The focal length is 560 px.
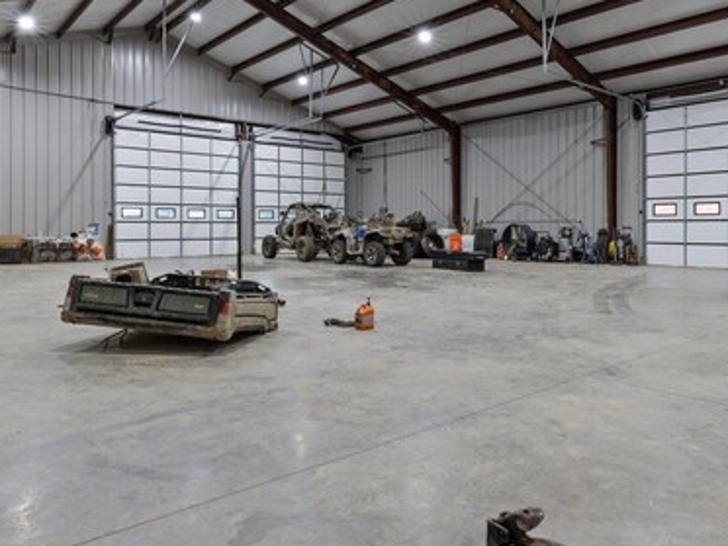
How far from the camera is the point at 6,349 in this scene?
4846 mm

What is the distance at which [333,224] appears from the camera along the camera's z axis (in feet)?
48.4

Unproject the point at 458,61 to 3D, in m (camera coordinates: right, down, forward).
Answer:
(2.67, -5.89, 14.81)

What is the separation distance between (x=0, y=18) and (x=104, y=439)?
15.0 metres

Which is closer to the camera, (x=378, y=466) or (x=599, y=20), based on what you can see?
(x=378, y=466)

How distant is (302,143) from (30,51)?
872 cm

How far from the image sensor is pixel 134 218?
17769 mm

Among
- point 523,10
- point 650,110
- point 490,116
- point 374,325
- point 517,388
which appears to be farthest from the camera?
point 490,116

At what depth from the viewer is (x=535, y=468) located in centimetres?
235

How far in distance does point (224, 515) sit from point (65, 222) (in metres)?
16.7

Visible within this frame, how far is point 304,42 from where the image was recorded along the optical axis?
50.7ft

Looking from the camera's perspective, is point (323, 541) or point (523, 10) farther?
point (523, 10)

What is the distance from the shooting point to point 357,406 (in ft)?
10.6

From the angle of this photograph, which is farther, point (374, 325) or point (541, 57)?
point (541, 57)

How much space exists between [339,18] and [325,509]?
14.1 meters

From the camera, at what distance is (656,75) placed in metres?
12.9

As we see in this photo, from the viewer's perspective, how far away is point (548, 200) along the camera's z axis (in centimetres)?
1623

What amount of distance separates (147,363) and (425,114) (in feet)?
49.1

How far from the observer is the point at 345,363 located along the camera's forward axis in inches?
166

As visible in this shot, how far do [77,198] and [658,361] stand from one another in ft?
54.6

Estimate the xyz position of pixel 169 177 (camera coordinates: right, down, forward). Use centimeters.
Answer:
(-616, -316, 1834)

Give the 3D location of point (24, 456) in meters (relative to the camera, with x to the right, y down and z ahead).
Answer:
(-1.46, 0.79, 2.66)

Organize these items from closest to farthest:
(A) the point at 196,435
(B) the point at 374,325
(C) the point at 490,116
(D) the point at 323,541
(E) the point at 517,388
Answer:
1. (D) the point at 323,541
2. (A) the point at 196,435
3. (E) the point at 517,388
4. (B) the point at 374,325
5. (C) the point at 490,116
